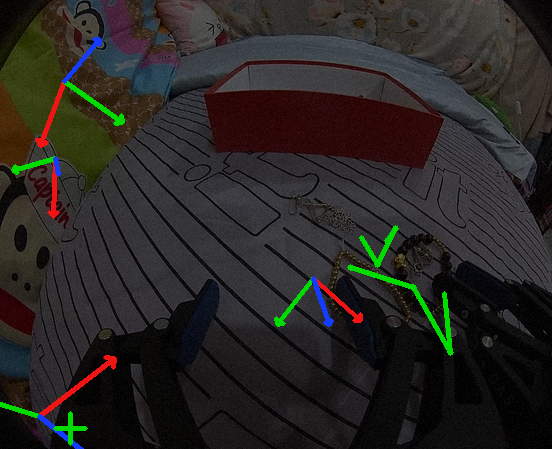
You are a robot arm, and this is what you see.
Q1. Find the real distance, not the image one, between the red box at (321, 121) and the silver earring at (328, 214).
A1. 0.083 meters.

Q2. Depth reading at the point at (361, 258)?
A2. 0.132 meters.

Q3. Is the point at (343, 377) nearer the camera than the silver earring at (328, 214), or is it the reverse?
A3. The point at (343, 377).

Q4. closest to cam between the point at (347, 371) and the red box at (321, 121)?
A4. The point at (347, 371).

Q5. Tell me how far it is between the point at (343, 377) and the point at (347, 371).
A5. 0.004 meters.

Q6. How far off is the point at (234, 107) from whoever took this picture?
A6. 0.162 meters.

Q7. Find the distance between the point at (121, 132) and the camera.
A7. 0.295 meters.

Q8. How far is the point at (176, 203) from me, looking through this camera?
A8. 0.161 meters.

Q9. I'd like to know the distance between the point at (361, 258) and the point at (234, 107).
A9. 0.158 meters.

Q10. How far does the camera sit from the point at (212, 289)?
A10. 0.107 meters.

